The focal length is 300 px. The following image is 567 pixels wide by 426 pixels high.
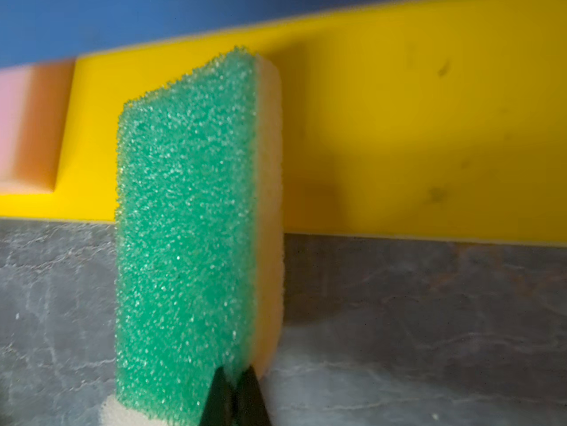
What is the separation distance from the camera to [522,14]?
14.6 centimetres

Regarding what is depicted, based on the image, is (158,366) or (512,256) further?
(512,256)

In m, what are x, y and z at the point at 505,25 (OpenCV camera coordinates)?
(0.091, -0.074, 0.146)

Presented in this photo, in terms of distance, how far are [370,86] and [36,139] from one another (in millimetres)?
183

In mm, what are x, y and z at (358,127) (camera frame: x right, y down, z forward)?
(33, -37, 148)

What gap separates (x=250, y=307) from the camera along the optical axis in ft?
0.299

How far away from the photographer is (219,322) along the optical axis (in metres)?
0.092

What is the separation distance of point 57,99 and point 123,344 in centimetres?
15.0

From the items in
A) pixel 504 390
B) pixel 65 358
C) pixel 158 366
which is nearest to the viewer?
pixel 158 366

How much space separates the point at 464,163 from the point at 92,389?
214 mm

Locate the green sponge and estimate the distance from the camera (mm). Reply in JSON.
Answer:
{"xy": [186, 232], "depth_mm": 102}

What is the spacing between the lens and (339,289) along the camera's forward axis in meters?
0.148

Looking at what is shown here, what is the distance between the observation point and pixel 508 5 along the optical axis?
147 mm

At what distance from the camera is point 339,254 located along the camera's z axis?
0.151m

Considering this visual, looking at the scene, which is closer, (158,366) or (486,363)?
(158,366)

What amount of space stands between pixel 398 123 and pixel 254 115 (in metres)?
0.075

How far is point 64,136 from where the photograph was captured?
0.170 m

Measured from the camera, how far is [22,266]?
17.2 centimetres
